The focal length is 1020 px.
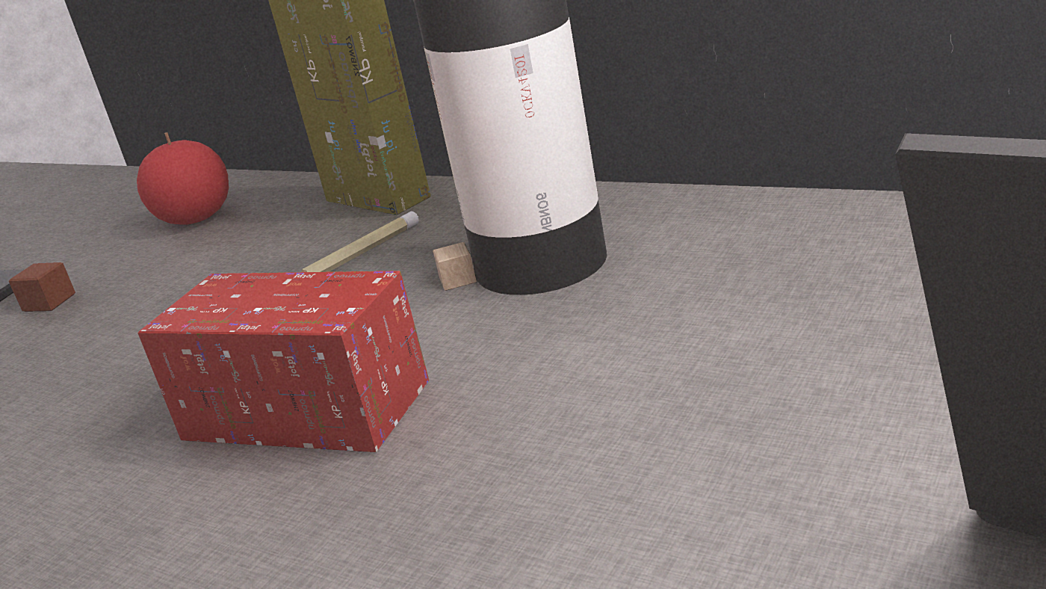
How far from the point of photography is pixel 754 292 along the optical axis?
1.917 feet

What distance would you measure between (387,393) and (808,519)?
0.715 feet

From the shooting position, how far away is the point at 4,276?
81.8cm

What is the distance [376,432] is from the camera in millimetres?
508

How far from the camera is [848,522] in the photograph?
40.3 cm

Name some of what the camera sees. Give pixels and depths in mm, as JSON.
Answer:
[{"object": "block", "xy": [454, 266], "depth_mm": 656}, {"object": "pencil", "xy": [364, 244], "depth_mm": 741}]

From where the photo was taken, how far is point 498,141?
0.59 meters

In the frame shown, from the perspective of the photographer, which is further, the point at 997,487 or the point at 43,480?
the point at 43,480

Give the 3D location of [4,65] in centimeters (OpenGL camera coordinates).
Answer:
(-182.8, 80.7, -358.1)

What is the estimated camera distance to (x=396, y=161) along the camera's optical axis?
792 mm

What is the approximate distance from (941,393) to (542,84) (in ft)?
0.89

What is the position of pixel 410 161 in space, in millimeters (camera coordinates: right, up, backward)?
(-89, 105, -802)

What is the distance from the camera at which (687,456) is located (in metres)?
0.46

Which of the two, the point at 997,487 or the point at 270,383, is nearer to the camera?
the point at 997,487

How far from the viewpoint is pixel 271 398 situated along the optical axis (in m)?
0.51

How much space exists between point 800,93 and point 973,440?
0.57m

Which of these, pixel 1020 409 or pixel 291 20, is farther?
pixel 291 20

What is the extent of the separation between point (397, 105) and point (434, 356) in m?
0.27
